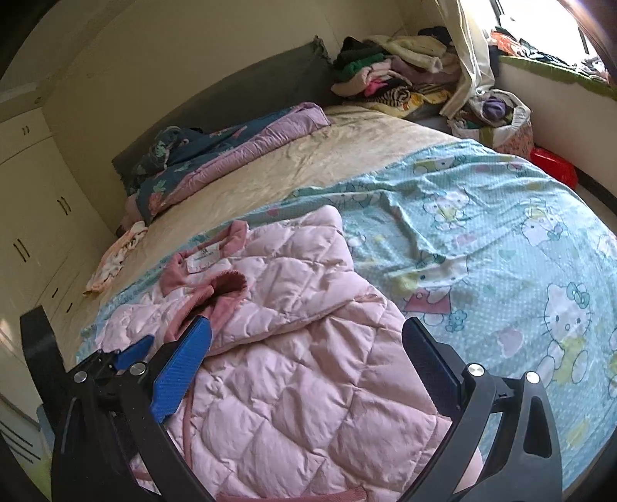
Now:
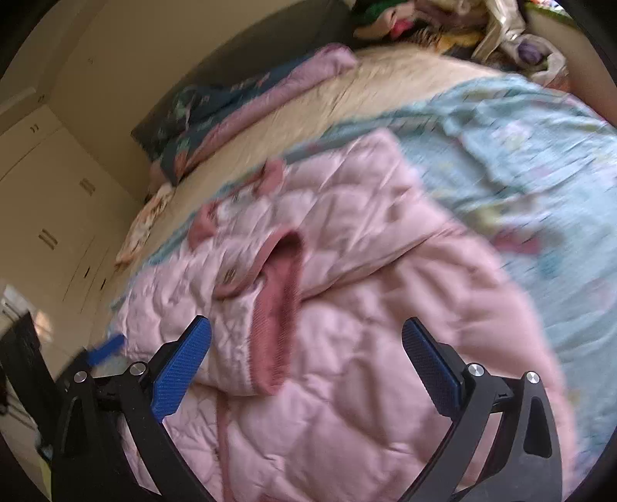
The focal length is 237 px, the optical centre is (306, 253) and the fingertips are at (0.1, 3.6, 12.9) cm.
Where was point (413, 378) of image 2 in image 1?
[329, 402]
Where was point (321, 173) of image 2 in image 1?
[275, 242]
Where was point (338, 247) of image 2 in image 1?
[279, 306]
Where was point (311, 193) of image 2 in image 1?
[264, 258]
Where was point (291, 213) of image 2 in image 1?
[247, 274]
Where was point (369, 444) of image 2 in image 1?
[298, 449]
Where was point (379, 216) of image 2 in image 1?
[314, 283]
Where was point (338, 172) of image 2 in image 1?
[287, 243]
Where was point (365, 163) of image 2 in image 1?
[309, 237]
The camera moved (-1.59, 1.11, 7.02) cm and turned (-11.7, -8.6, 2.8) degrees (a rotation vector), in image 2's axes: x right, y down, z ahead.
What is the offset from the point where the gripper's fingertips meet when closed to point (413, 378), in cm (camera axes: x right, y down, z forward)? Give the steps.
In image 1: (329, 402)
Lens distortion: too large to triangulate
Depth by eye ~ 12.4 cm
Right of the camera ~ 6.8 cm
Down from the camera ~ 7.9 cm
From the fingertips = (right, down, depth) - fingertips = (6.8, 7.9, 12.4) - (0.1, 3.6, 12.9) = (6.7, 4.3, -0.5) cm
If I closed now, would that point be between the fingertips? no
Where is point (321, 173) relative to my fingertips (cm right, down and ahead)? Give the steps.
In image 1: (275, 242)
Lens distortion: too large to triangulate
Depth by eye ~ 28.0 cm
Right of the camera ~ 1.8 cm
Down from the camera ~ -9.9 cm
From the fingertips = (right, down, depth) - fingertips = (1.8, -9.9, 28.0) - (0.1, 3.6, 12.9) = (1.7, -13.5, 15.1) cm
If I closed now, would that point be between the fingertips? no
